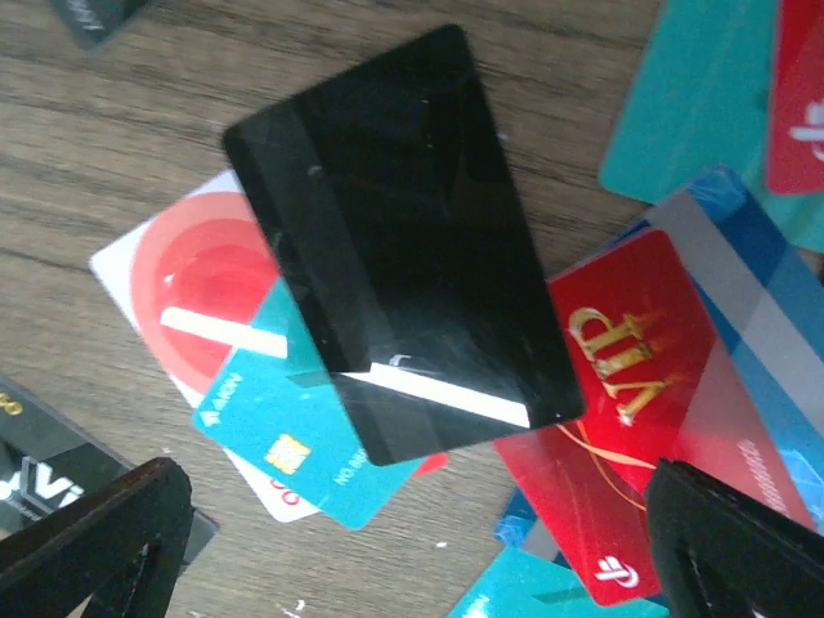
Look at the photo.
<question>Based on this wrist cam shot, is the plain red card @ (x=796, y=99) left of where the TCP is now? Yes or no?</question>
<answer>no</answer>
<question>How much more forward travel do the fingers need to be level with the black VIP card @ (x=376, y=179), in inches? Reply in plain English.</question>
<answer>The black VIP card @ (x=376, y=179) lies ahead of the gripper tips, along the gripper axis, by 1.3in.</answer>
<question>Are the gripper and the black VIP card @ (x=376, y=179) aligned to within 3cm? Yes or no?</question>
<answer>no</answer>
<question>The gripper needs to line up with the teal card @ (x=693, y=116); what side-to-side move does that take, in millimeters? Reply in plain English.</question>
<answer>I need to move sideways to line up with the teal card @ (x=693, y=116), and the move is 50mm right.</answer>
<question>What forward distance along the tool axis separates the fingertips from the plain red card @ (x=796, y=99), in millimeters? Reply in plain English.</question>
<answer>The along-axis distance from the fingertips to the plain red card @ (x=796, y=99) works out to 25mm.</answer>
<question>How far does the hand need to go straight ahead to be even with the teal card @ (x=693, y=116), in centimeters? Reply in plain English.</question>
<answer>Looking down the gripper's axis, the fingertips are behind the teal card @ (x=693, y=116) by 2.7cm.</answer>
